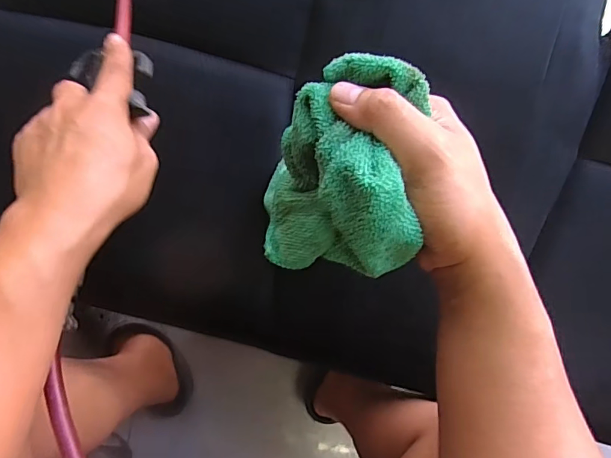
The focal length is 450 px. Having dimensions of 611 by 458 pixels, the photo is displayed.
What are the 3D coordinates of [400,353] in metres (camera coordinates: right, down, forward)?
(0.081, 0.107, 0.385)

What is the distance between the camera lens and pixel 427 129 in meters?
0.220

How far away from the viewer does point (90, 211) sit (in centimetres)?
28.7

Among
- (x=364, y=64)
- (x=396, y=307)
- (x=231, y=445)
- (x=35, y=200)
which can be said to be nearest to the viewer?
(x=364, y=64)

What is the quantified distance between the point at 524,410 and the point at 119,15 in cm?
43.1

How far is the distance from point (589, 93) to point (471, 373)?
1.068 ft

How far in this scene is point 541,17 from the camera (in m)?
0.399

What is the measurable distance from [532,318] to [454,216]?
7.1 cm

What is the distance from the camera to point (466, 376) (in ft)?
0.828

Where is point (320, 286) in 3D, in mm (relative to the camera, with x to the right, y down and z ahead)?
(14, 54, 427)

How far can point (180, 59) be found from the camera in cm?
42.7

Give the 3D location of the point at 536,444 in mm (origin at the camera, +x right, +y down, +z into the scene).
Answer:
(119, 111, 231)

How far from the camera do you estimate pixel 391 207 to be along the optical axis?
21.7 cm

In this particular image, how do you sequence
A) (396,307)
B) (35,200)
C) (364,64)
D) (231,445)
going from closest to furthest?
(364,64)
(35,200)
(396,307)
(231,445)

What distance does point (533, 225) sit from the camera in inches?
17.48

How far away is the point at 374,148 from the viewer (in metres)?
0.222

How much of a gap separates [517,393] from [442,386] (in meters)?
0.044

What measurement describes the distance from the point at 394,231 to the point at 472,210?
0.137 feet

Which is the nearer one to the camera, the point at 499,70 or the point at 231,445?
the point at 499,70

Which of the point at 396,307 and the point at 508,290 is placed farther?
the point at 396,307

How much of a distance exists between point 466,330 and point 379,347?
156 mm

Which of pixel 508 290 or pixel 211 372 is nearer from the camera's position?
pixel 508 290

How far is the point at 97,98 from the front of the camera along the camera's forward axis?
31.9 centimetres
